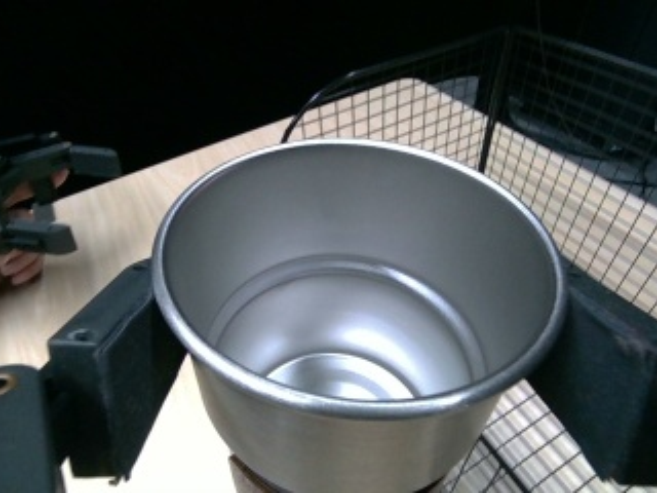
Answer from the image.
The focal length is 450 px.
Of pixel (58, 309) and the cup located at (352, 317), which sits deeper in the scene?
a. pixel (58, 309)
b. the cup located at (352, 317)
a
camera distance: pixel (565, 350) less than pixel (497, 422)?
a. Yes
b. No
a
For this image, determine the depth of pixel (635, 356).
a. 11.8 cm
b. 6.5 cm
b
